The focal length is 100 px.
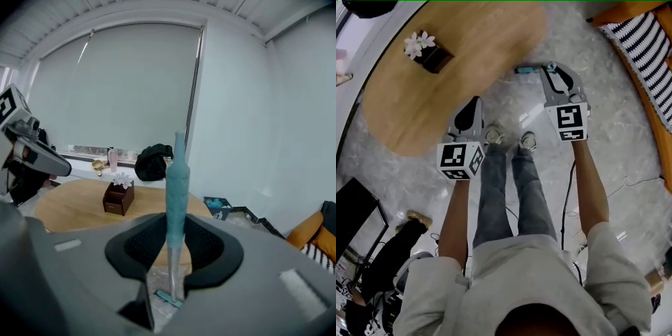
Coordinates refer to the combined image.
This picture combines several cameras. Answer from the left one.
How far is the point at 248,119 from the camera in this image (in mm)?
776

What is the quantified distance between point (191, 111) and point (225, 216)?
1166 millimetres

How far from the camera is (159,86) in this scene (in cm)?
91.4

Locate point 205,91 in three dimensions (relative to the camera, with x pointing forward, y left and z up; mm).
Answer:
(732, -333, 703)

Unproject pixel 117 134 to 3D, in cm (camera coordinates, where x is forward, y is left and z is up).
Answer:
(105.8, 59.1, 37.9)

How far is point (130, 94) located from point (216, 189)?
4.665ft

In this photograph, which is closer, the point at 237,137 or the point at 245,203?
the point at 237,137

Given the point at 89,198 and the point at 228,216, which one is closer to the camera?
the point at 89,198

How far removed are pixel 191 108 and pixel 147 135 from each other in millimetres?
585

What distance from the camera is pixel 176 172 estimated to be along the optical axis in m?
0.094

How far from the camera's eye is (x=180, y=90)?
935mm

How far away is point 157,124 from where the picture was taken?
3.421 feet

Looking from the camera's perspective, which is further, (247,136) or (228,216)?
(228,216)

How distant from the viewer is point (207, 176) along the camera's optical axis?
0.955 meters

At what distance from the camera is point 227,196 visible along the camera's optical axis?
102.4 centimetres

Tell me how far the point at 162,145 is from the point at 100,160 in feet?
2.516

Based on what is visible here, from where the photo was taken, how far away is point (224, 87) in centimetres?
70.4

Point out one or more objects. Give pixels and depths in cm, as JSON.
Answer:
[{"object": "teal grip", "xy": [176, 184], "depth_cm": 9.5}]
